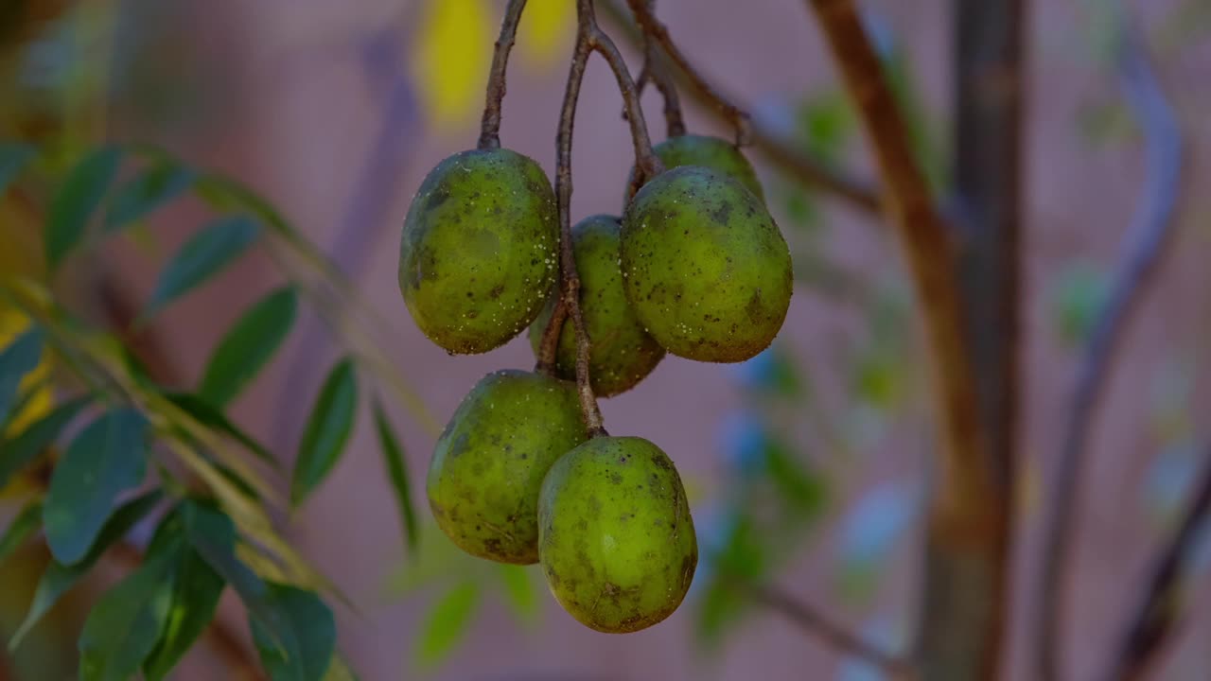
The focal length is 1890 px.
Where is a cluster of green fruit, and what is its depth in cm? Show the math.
Position in the image: (628, 318)
Opposite edges: (556, 598), (658, 147)
Size in pixels = √((658 − 556)² + (598 − 147)²) = 462 px
True size ≈ 13.2 cm
Distance from the camera = focal length × true size / size in pixels = 1890 × 13.2 / 462 = 54.0 cm
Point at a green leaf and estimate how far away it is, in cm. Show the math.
Position in the image: (78, 569)
Opposite edges: (8, 641), (158, 490)
Size in pixels = √((158 − 8)² + (641 − 490)²) = 213 px
True size ≈ 6.9 cm
Distance from the camera = focal length × true size / size in pixels = 1890 × 6.9 / 213 = 61.2 cm
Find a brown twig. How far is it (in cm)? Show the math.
Position in the image: (1112, 326)
Opposite edges: (1039, 675), (1141, 40)
Size in pixels = √((1141 − 1039)² + (675 − 40)²) = 643 px
True size ≈ 35.8 cm
Distance from the camera = focal length × true size / size in pixels = 1890 × 35.8 / 643 = 105.2 cm
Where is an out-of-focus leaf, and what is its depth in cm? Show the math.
Position in the image: (183, 602)
Opposite edges: (164, 677), (180, 514)
Size in pixels = √((180 − 164)² + (677 − 514)²) = 164 px
True size ≈ 5.2 cm
Distance from the camera = focal length × true size / size in pixels = 1890 × 5.2 / 164 = 59.9 cm
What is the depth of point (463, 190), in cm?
54.0
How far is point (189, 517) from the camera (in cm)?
61.7
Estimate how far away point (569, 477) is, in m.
0.521
